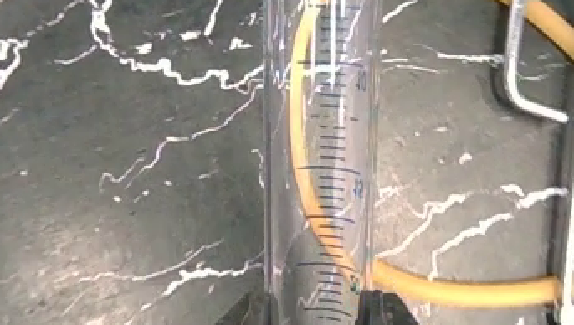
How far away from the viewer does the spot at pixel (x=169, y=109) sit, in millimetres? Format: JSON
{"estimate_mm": 239}

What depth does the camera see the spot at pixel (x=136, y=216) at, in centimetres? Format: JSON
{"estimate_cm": 23.8}

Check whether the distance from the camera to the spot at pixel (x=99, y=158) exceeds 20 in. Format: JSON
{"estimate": false}

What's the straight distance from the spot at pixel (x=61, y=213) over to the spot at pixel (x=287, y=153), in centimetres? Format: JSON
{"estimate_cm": 12.4}

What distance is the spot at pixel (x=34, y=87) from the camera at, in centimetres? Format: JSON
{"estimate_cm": 23.8}

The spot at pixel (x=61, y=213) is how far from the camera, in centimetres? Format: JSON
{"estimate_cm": 23.7}

